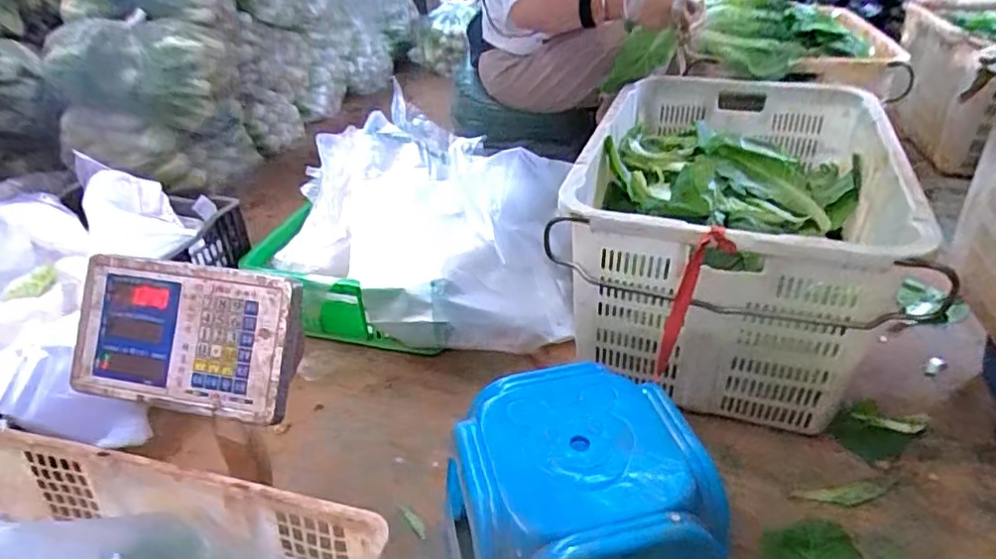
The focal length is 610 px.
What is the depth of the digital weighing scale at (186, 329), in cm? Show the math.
Opposite edges: (78, 319), (302, 357)
Physical span ~ 23.6 cm
Span in pixels = sqrt((302 - 78)**2 + (357 - 319)**2) = 227 px
Distance from the camera = focal length * physical span / span in pixels = 610 * 23.6 / 227 = 63.4 cm
